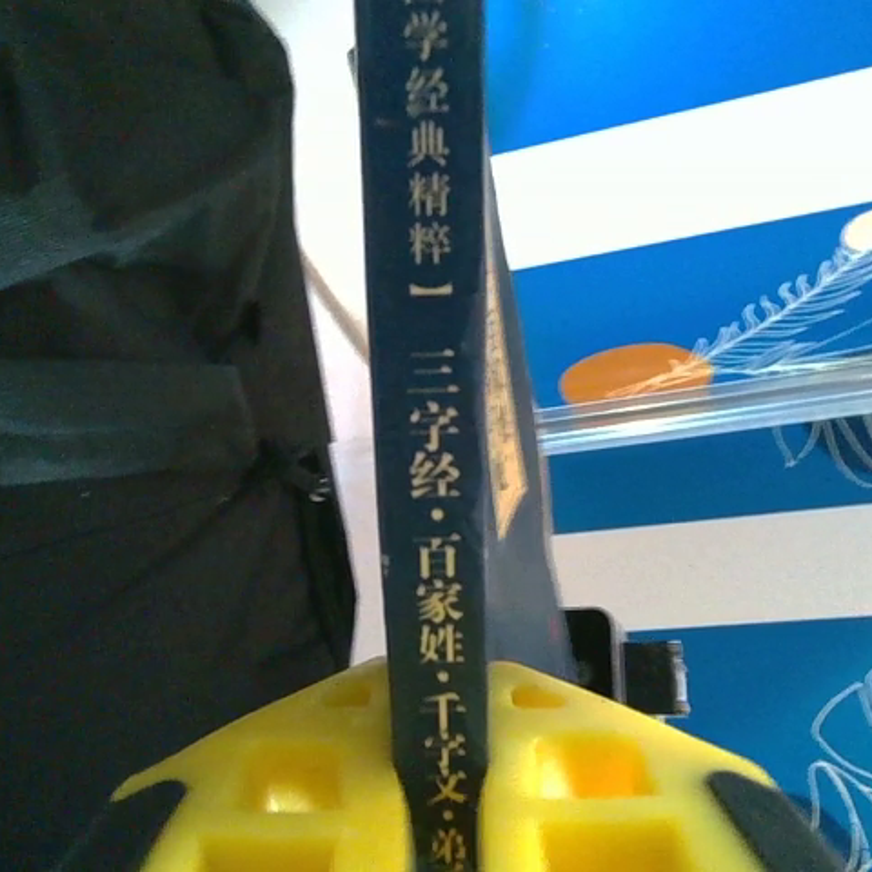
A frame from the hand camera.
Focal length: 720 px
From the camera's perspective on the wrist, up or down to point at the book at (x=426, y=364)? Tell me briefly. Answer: Up, in the image.
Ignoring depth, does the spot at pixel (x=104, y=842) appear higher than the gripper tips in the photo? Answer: No.
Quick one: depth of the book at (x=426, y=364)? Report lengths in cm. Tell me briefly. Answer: 5.9 centimeters.
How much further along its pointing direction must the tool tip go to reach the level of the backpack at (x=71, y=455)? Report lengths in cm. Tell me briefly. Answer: Something like 12.8 centimeters.
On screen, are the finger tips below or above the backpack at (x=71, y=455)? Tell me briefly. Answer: The finger tips appear below the backpack at (x=71, y=455) in the image.
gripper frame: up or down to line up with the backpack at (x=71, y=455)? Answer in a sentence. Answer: Shift down.
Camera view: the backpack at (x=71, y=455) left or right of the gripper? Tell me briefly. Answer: Going by the photo, left.
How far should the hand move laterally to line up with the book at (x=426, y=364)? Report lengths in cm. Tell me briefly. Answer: Looks like 0.2 centimeters to the left.
